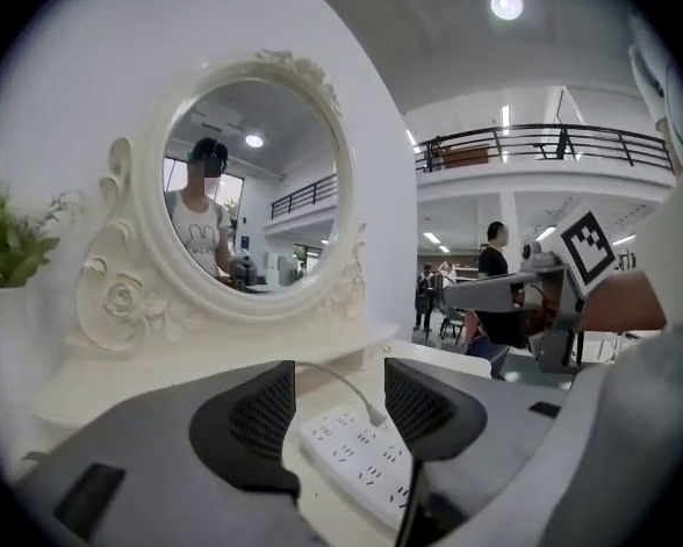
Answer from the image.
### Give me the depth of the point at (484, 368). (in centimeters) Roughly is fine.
approximately 39 cm

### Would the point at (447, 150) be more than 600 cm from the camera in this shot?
no

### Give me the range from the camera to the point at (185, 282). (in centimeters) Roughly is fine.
approximately 21 cm

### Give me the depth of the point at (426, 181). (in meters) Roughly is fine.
approximately 2.81 m

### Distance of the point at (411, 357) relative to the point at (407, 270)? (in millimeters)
approximately 573 mm

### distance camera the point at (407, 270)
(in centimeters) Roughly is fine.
approximately 98 cm

